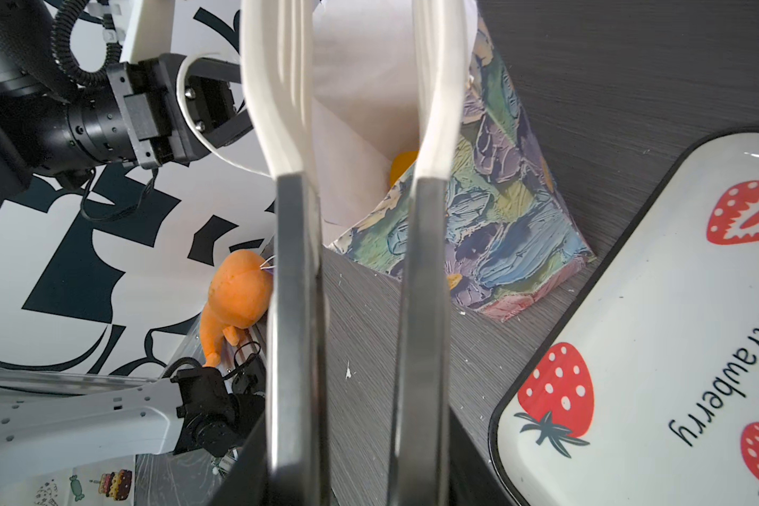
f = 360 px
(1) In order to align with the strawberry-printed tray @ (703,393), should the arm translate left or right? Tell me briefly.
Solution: Confirmed: right.
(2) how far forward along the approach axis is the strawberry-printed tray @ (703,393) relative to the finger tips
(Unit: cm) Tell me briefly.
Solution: About 11.3cm.
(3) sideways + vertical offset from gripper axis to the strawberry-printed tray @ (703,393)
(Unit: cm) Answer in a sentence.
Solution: Move 25.9cm to the right and 15.1cm down.
